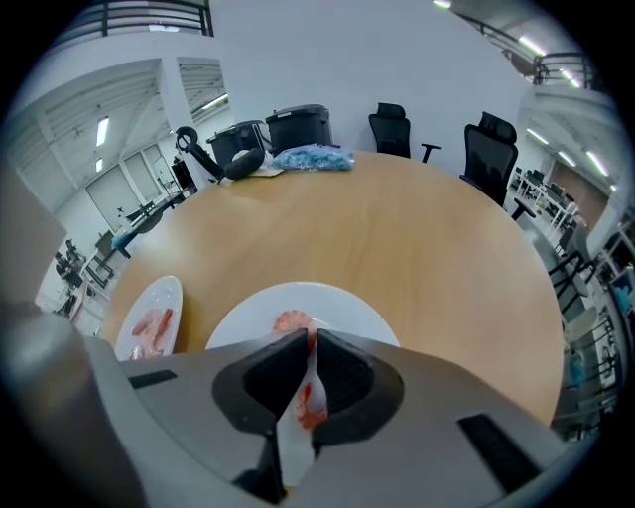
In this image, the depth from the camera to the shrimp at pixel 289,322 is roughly 11.5 cm.
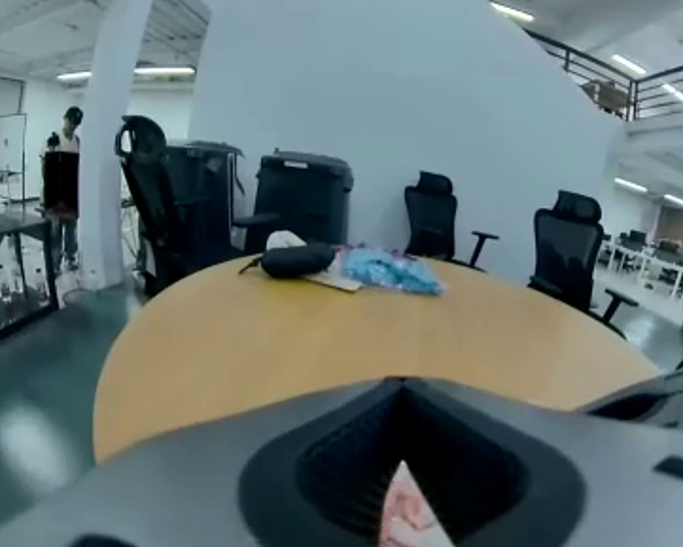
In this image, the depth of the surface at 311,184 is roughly 160.3 cm.
